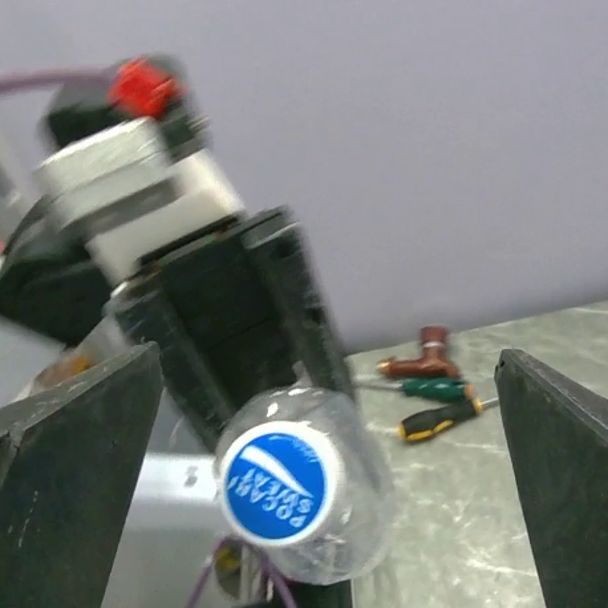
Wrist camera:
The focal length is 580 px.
If you set the red cap at 145,89 next to the bottle cap at 282,474 on a table, which would be smaller? Answer in JSON. Answer: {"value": "red cap"}
If the robot picked up the bottle cap at 282,474, would it need to carry it left or right to reach the red cap at 145,89? Answer in JSON. Answer: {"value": "left"}
As seen in the frame, should the bottle cap at 282,474 be carried up or down to reach the red cap at 145,89? Answer in JSON. Answer: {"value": "up"}
Answer farther or closer: relative to the camera, which way must the red cap at 145,89 move to reach the bottle cap at 282,474? Answer in JSON. Answer: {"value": "closer"}
